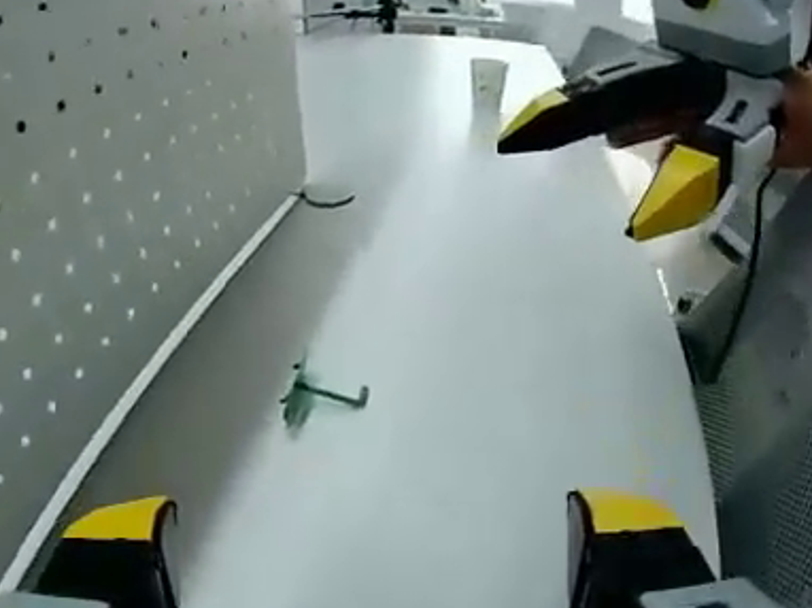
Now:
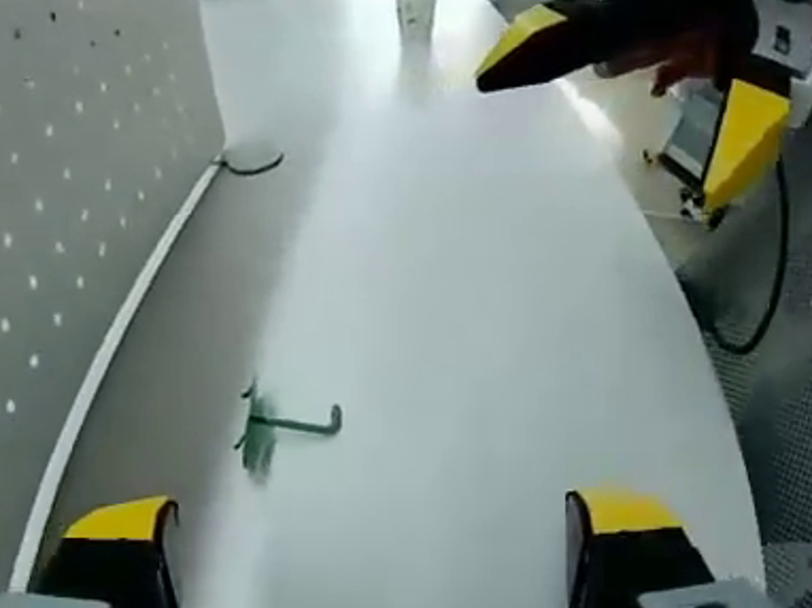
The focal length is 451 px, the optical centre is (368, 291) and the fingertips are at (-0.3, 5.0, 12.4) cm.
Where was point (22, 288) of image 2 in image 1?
[106, 281]
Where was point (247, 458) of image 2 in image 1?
[287, 415]
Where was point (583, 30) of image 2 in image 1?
[584, 110]
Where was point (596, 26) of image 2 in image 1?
[596, 106]
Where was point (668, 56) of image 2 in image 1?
[673, 129]
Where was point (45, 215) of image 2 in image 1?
[134, 224]
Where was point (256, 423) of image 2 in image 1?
[300, 389]
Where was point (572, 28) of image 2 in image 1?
[575, 108]
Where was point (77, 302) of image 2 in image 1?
[149, 303]
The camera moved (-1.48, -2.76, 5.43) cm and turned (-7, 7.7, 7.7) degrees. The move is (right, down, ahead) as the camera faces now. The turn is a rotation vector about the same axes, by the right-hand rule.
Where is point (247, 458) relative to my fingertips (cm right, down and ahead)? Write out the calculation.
Same point in image 1: (287, 415)
Lens distortion: too large to triangulate
Estimated depth ≈ 18.3 cm
Right of the camera ≈ -5.3 cm
Down from the camera ≈ 7.3 cm
From the fingertips = (right, down, depth) - fingertips = (-5.3, 7.3, 18.3) - (-0.3, 5.0, 12.4) = (-5.0, 2.3, 5.9) cm
Is that point where the fingertips would close? no
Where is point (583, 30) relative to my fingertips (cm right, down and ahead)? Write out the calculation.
Same point in image 1: (584, 110)
Lens distortion: too large to triangulate
Estimated depth ≈ 14.3 cm
Right of the camera ≈ 8.6 cm
Down from the camera ≈ -10.4 cm
From the fingertips = (right, down, depth) - fingertips = (8.6, -10.4, 14.3) - (-0.3, 5.0, 12.4) = (8.9, -15.4, 1.9) cm
Is that point where the fingertips would close? no
